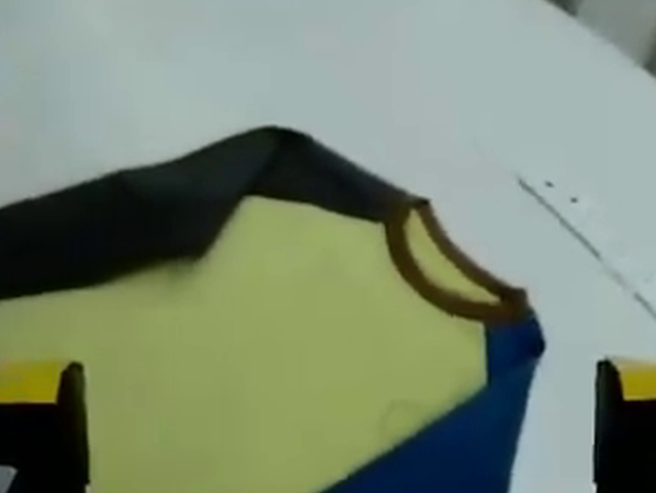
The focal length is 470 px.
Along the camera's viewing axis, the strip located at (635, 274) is 40.4 cm out.
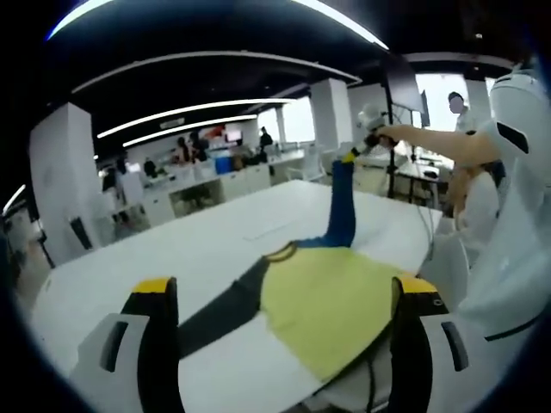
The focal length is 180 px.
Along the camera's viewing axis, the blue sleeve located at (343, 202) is 56.0 cm out.
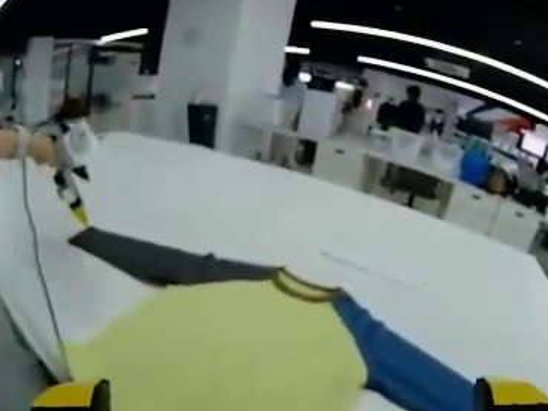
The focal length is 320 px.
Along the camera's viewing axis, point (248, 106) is 321.5 cm out.
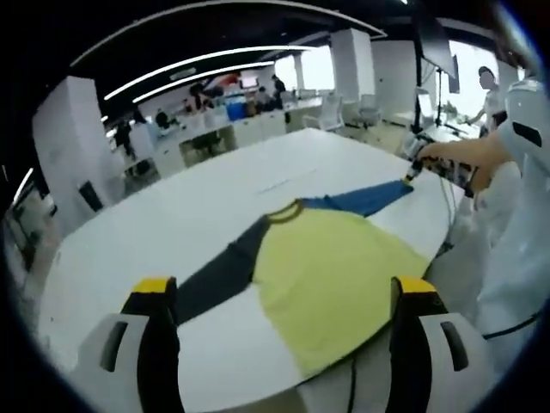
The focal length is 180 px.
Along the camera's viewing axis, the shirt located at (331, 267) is 38.4 cm out.
